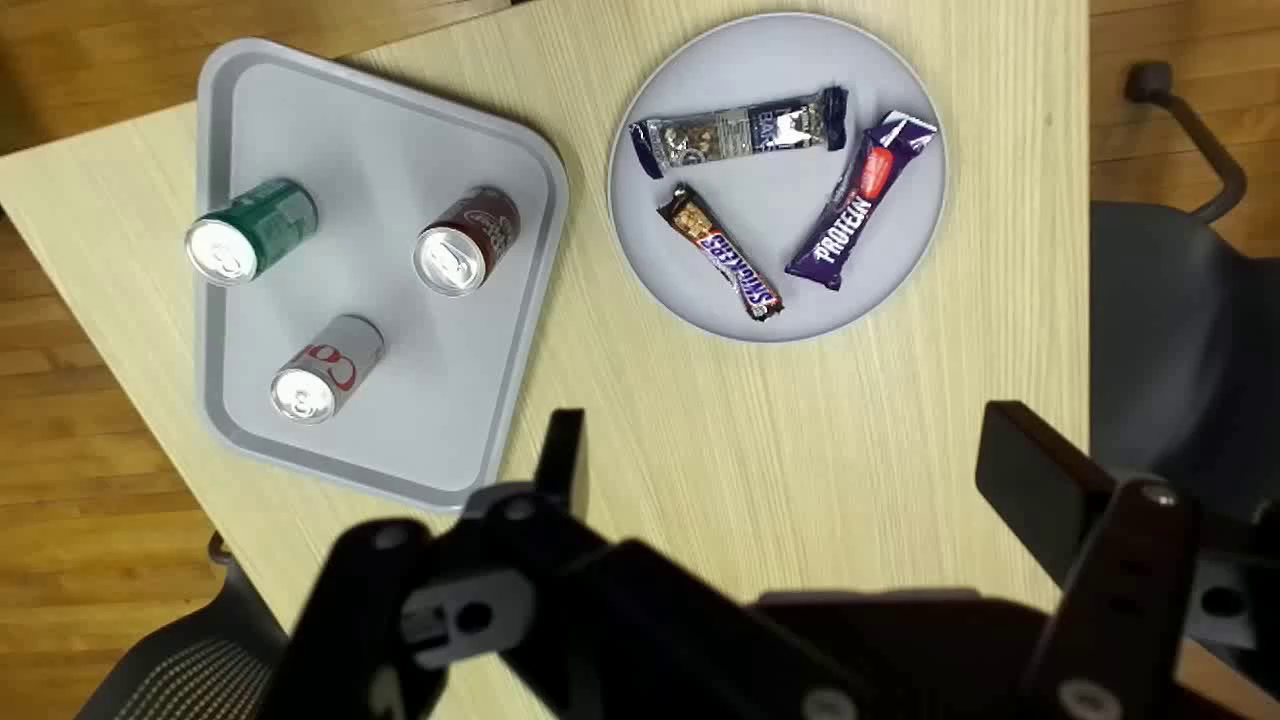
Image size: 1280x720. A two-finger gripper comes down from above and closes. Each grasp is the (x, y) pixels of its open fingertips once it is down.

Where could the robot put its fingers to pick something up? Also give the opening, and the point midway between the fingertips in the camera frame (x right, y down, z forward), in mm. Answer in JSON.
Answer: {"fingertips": [[702, 267], [747, 232]], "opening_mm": 48, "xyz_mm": [65, -85, 611]}

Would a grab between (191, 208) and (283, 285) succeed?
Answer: Yes

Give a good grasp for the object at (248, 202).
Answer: [[210, 196], [276, 280]]

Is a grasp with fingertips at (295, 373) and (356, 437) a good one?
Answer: No

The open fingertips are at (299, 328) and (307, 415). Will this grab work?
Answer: Yes

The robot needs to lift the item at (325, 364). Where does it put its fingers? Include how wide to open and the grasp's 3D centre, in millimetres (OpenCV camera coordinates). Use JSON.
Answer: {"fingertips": [[284, 346], [359, 406]], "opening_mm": 77, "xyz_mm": [-275, 22, 619]}

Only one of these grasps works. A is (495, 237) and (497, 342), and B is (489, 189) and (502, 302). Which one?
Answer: B

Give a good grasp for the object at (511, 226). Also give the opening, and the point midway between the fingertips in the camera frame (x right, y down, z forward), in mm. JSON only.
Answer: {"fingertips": [[422, 211], [502, 281]], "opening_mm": 77, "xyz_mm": [-139, -79, 553]}

